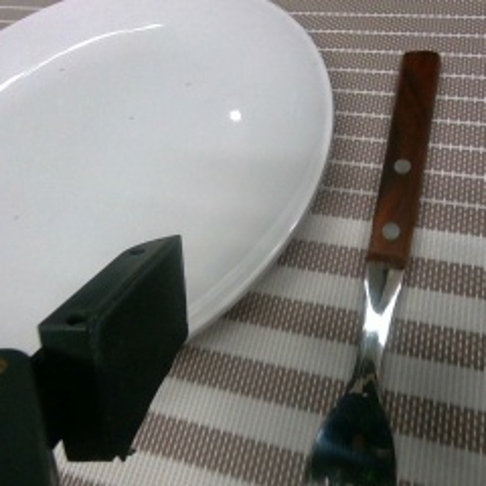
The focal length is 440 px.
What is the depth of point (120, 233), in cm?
17.2
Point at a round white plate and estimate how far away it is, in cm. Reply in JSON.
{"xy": [122, 126], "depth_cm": 19.8}
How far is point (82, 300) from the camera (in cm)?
7.0
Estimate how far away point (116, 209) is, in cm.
17.8
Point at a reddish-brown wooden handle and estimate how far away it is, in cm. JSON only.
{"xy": [397, 207], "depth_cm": 15.2}
